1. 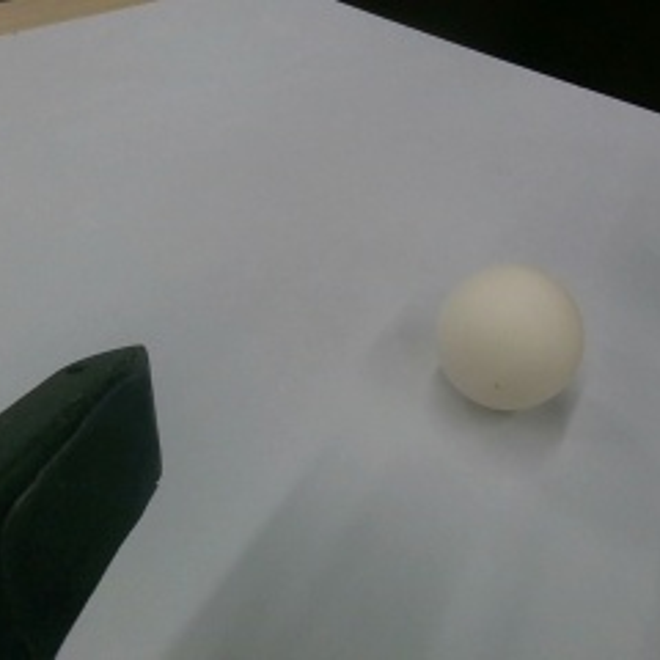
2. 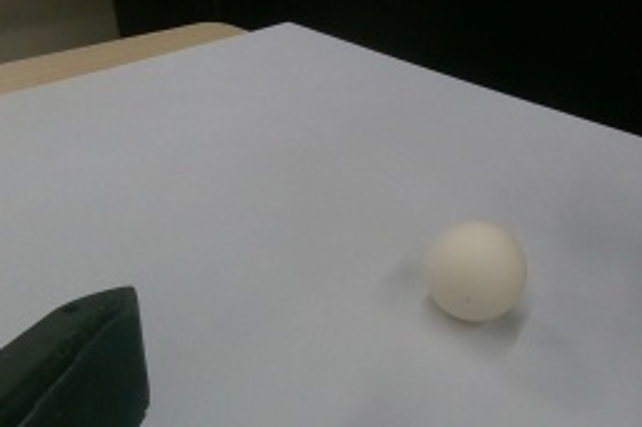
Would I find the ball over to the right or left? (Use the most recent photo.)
right
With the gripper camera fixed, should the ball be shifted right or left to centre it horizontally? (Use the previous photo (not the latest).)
left
